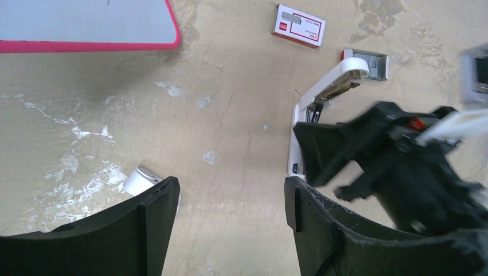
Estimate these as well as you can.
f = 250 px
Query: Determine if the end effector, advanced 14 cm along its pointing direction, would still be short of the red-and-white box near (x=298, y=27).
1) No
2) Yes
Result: 2
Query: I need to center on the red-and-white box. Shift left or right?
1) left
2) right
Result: 2
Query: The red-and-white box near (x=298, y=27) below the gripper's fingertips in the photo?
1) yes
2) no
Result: 2
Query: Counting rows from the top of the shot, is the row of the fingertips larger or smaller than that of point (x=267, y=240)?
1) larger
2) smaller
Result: 2
